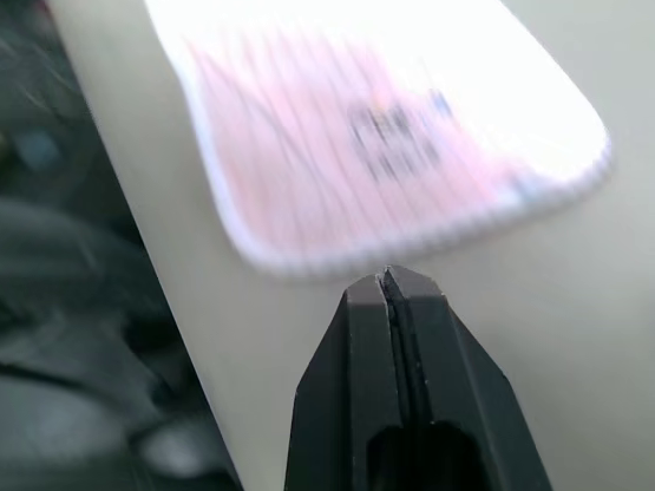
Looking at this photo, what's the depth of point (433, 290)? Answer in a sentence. From the look of it, point (433, 290) is 7.8 cm from the camera.
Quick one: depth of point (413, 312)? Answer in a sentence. The distance from the camera to point (413, 312) is 7.2 cm.
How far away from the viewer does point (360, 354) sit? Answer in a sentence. From the lens, point (360, 354) is about 6.6 cm away.
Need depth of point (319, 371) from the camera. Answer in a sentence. Measured from the camera, point (319, 371) is 6.7 cm away.
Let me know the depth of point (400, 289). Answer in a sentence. Relative to the camera, point (400, 289) sits at a depth of 7.9 cm.
